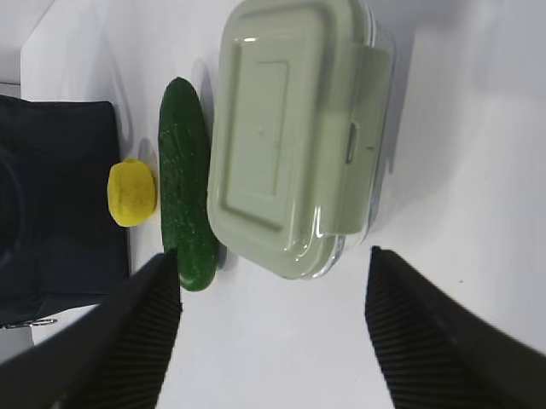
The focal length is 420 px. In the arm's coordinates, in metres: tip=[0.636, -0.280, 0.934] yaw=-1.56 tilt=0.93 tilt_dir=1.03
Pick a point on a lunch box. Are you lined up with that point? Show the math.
Lunch box: at (293, 128)
Where the gripper would land if lowered straight down: (451, 242)
Error right in the picture ≈ -0.048 m
Error up in the picture ≈ 0.055 m
Picture right, in the arm's axes = (cos(yaw), sin(yaw)) = (cos(-1.56), sin(-1.56)) = (0.011, -1.000)
Picture up, in the arm's axes = (-sin(yaw), cos(yaw)) = (1.000, 0.011)
Move = error right · picture right + error up · picture up = -0.048 · (0.011, -1.000) + 0.055 · (1.000, 0.011) = (0.054, 0.049) m
Target = tip + move = (0.636, -0.280) + (0.054, 0.049) = (0.690, -0.231) m
Length of the move = √(0.054² + 0.049²) = 0.073 m
Lined up (within 0.02 m)? 0.073 ≥ 0.02, so no
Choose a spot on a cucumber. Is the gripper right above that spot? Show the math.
Cucumber: at (186, 196)
Where the gripper would land if lowered straight down: (451, 242)
Error right in the picture ≈ -0.196 m
Error up in the picture ≈ 0.021 m
Picture right, in the arm's axes = (cos(yaw), sin(yaw)) = (cos(-1.56), sin(-1.56)) = (0.011, -1.000)
Picture up, in the arm's axes = (-sin(yaw), cos(yaw)) = (1.000, 0.011)
Move = error right · picture right + error up · picture up = -0.196 · (0.011, -1.000) + 0.021 · (1.000, 0.011) = (0.019, 0.196) m
Target = tip + move = (0.636, -0.280) + (0.019, 0.196) = (0.655, -0.084) m
Length of the move = √(0.019² + 0.196²) = 0.197 m
Lined up (within 0.02 m)? 0.197 ≥ 0.02, so no
